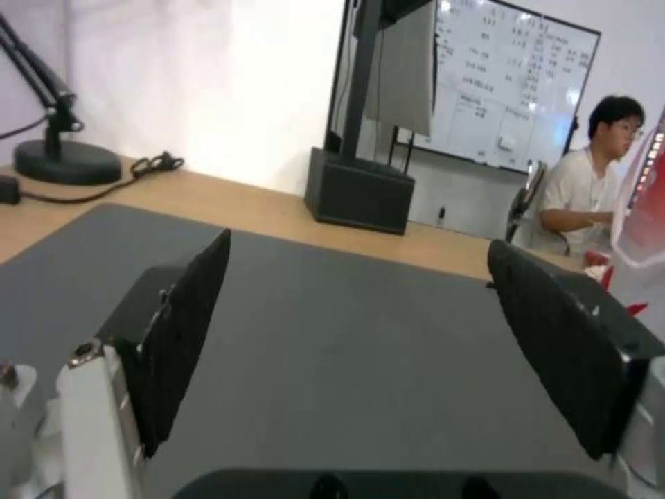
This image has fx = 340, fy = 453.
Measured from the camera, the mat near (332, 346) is 33 cm away.
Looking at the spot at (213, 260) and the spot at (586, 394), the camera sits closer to the spot at (586, 394).
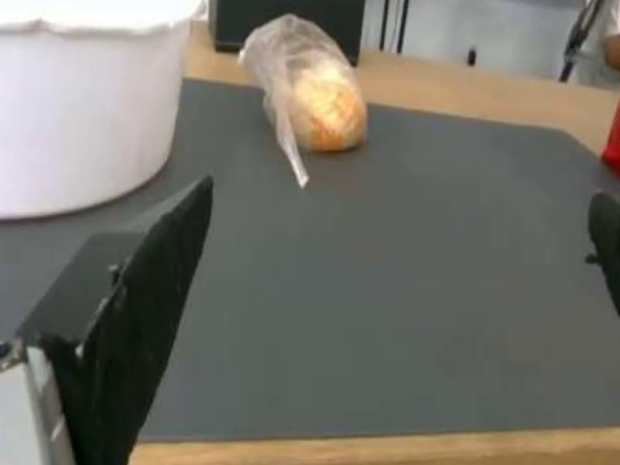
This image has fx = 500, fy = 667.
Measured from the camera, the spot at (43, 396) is 7 cm away.
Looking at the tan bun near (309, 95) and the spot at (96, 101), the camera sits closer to the spot at (96, 101).
